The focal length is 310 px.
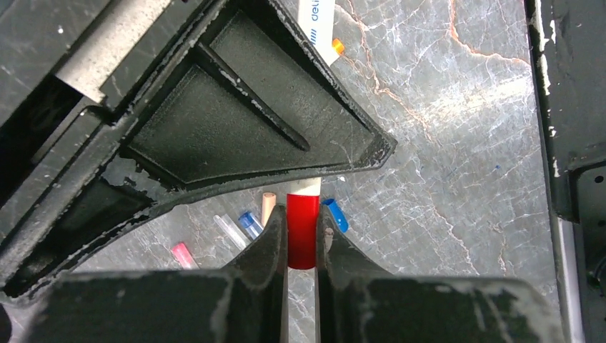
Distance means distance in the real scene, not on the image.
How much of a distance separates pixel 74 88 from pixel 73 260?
0.04 metres

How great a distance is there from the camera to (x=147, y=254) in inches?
12.99

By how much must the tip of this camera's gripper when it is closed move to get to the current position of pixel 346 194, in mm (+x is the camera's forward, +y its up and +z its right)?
(129, -2, 37)

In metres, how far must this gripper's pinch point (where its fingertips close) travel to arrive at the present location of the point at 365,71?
0.14

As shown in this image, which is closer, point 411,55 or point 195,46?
point 195,46

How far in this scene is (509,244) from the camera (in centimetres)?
27.5

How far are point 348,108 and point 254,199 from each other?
0.641ft

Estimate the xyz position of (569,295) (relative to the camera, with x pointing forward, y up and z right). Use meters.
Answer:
(0.284, -0.114, 0.243)

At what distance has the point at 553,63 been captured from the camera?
0.22 meters

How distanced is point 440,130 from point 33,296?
0.838 ft

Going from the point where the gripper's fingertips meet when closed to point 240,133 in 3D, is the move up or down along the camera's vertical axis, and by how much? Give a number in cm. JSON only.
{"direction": "up", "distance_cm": 3.1}

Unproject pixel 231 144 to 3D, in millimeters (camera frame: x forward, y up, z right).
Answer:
(100, 9, -25)

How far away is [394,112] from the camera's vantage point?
25.0 centimetres

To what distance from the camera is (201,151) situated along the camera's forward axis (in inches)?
3.81

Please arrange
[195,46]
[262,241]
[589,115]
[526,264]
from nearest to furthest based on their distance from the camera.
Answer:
[195,46]
[262,241]
[589,115]
[526,264]

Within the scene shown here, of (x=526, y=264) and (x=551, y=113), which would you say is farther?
(x=526, y=264)

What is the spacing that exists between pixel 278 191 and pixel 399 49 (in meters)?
0.16

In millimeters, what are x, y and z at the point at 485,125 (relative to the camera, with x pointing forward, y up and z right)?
(244, 37, 141)

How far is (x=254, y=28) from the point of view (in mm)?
94

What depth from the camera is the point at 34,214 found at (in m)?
0.07

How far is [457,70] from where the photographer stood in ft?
0.77

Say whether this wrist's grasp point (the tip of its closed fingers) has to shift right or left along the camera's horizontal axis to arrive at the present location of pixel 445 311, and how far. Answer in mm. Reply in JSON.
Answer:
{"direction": "right", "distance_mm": 16}

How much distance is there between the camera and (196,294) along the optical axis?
3.4 centimetres

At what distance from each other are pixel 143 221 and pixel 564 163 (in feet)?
0.98

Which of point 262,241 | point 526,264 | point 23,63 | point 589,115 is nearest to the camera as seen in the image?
point 23,63

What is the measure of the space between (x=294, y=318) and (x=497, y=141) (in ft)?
0.79

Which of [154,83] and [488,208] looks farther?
[488,208]
